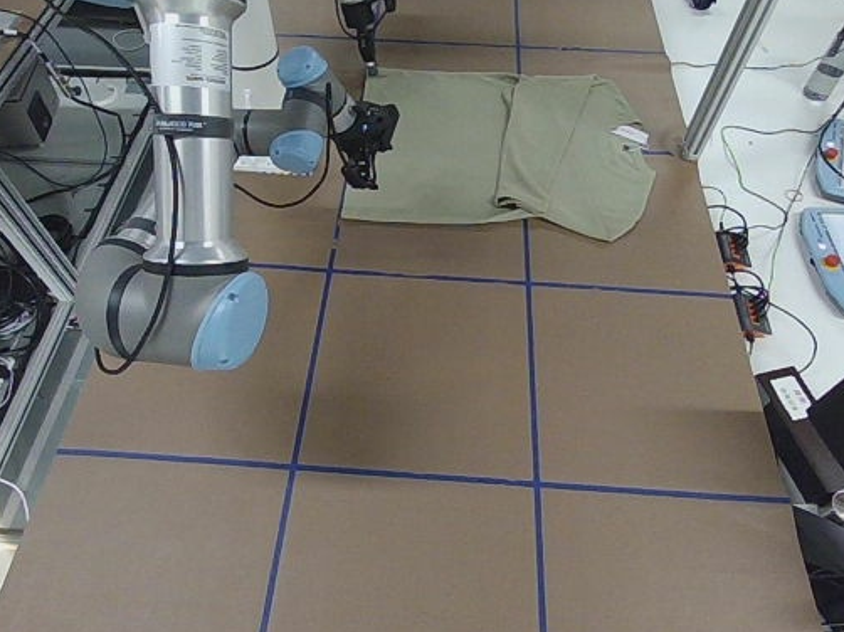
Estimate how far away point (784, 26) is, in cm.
194.0
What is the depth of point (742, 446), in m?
1.040
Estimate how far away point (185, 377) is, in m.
1.114
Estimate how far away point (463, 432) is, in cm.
105.7
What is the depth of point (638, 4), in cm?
183.2
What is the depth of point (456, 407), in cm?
108.3
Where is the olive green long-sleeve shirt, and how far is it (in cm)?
(569, 150), 145.3 cm
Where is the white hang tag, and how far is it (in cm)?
(624, 130), 148.8 cm
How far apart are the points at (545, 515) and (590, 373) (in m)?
0.273
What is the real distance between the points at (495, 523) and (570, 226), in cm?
64.2
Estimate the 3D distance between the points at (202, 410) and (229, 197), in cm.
51.4
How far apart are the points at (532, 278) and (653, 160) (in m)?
0.466
